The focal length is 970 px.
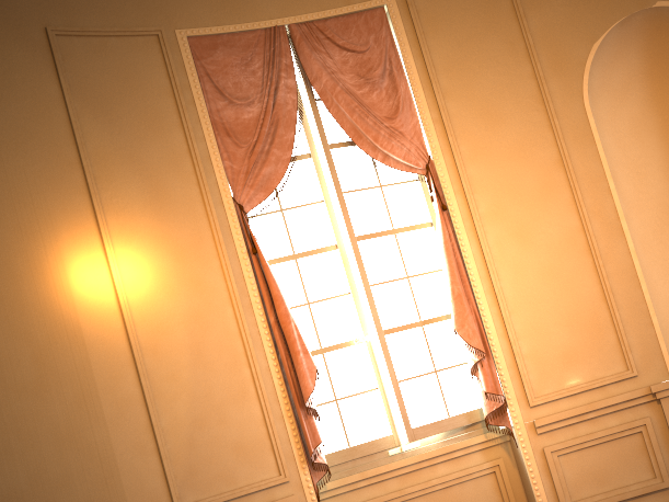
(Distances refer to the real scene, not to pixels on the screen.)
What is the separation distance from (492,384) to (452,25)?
2333mm

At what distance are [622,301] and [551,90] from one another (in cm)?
143

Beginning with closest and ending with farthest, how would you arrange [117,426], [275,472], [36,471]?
[36,471]
[117,426]
[275,472]

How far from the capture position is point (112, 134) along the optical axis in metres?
5.74

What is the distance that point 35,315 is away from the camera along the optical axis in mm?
5113

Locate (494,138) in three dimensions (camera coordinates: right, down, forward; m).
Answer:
(1.03, -0.72, 6.23)

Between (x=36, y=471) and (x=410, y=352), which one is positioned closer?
(x=36, y=471)

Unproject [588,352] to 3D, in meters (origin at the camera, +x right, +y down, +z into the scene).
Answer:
(1.59, 0.63, 5.93)

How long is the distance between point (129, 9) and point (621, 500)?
419 cm

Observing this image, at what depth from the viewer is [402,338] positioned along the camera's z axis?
611cm

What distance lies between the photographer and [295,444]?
5646 millimetres

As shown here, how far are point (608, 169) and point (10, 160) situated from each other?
3482 millimetres

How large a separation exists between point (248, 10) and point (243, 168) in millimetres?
1055

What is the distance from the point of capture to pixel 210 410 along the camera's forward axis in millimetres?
5505

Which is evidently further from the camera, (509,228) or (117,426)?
(509,228)

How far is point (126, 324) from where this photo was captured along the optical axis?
5385 millimetres

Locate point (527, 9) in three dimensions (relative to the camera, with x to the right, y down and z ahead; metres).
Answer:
(1.24, -1.55, 6.30)

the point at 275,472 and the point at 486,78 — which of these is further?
the point at 486,78

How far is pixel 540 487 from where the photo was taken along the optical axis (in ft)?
19.1

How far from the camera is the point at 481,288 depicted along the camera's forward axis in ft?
19.9

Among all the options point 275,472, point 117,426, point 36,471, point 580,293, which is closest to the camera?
point 36,471

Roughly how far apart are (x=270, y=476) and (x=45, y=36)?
2.77 m

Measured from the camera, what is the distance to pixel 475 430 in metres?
6.12
